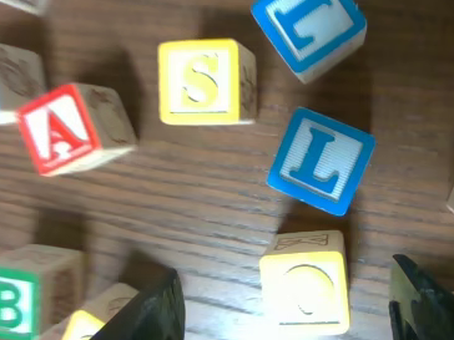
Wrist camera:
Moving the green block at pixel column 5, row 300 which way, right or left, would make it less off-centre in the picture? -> right
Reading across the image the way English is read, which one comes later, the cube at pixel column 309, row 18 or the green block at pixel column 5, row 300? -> the cube
